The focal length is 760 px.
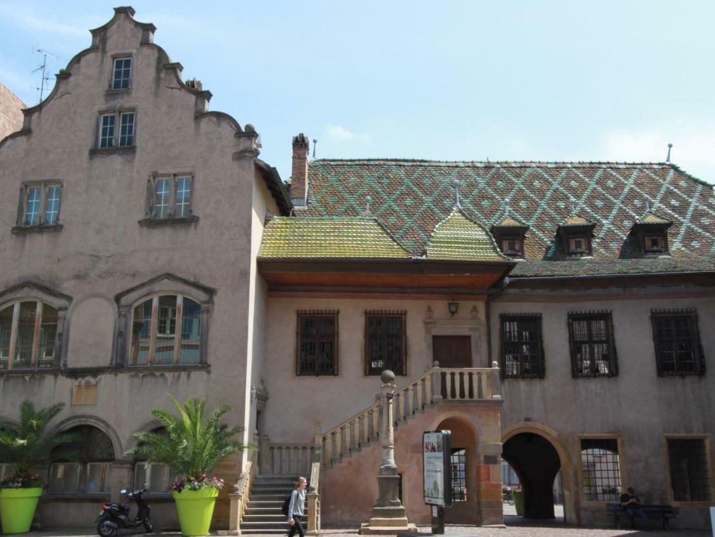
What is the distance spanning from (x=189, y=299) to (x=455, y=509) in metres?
8.68

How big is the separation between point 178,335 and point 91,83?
7.59 meters

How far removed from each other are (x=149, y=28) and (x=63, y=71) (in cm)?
266

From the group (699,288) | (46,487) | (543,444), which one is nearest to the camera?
(46,487)

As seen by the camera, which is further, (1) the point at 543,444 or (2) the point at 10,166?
(1) the point at 543,444

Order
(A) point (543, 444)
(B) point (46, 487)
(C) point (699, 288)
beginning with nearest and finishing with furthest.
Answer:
(B) point (46, 487)
(C) point (699, 288)
(A) point (543, 444)

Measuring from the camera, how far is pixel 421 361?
21310mm

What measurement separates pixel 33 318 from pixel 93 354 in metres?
2.03

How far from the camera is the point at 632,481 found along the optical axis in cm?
2076

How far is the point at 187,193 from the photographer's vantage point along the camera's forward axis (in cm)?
1997

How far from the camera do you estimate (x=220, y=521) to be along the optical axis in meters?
17.2

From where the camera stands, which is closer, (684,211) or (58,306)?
(58,306)

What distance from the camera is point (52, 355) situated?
763 inches

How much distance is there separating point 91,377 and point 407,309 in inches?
339

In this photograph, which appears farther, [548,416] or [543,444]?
[543,444]

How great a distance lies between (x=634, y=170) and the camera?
1074 inches

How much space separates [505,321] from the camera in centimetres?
2203

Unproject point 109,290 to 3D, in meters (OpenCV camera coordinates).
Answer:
(-6.30, 0.55, 19.42)

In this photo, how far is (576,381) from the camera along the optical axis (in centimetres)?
2150

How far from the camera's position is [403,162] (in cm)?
2745

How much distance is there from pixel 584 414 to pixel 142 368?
39.2 feet

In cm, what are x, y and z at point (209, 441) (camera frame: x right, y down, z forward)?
(-324, 379, 1675)

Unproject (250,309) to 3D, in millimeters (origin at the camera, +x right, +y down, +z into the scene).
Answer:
(-2657, 1016, 18964)
